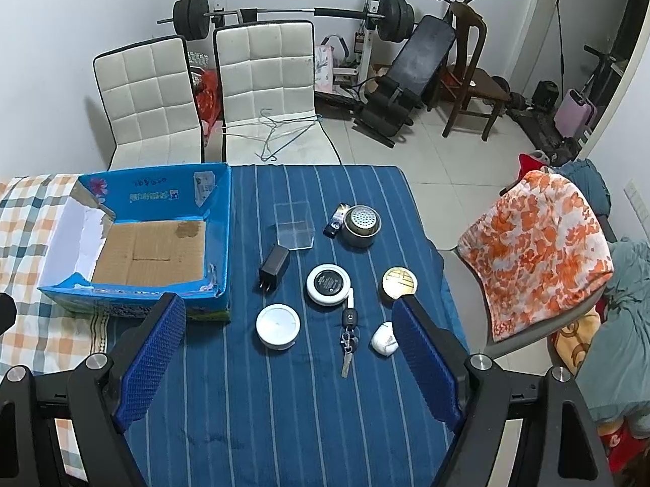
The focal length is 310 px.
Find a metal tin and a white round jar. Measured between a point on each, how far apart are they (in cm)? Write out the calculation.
Metal tin: pixel (362, 225), depth: about 55.4 cm
White round jar: pixel (277, 326), depth: about 45.8 cm
Offset across the image: about 21.6 cm
Depth offset = 55.4 - 45.8 = 9.6 cm
Total distance = sqrt(offset across the image^2 + depth offset^2) = sqrt(21.6^2 + 9.6^2) = 23.6 cm
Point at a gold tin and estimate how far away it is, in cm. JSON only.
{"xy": [400, 280], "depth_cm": 51.3}
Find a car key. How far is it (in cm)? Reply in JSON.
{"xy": [348, 333], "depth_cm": 47.6}
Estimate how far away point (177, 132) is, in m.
1.269
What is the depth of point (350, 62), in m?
2.201
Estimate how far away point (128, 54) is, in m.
1.000
